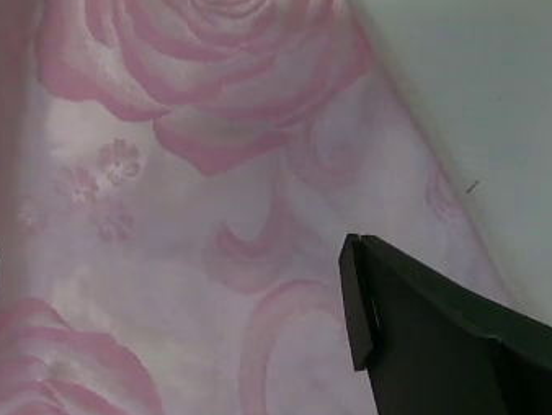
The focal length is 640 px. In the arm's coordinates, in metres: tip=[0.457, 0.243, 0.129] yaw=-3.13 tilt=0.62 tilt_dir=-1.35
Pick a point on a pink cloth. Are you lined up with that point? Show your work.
Pink cloth: pixel (41, 13)
Where the gripper would land if lowered straight down: (213, 148)
Offset right in the picture ≈ -0.063 m
Offset up in the picture ≈ 0.050 m
Picture right, in the arm's axes = (cos(yaw), sin(yaw)) = (cos(-3.13), sin(-3.13)) = (-1.000, -0.012)
Picture up, in the arm's axes = (-sin(yaw), cos(yaw)) = (0.012, -1.000)
Move = offset right × picture right + offset up × picture up = -0.063 × (-1.000, -0.012) + 0.050 × (0.012, -1.000) = (0.064, -0.049) m
New position = tip + move = (0.457, 0.243) + (0.064, -0.049) = (0.521, 0.194) m
Distance to move = √(0.064² + (-0.049)²) = 0.081 m
Lined up (within 0.02 m)? 0.081 ≥ 0.02, so no
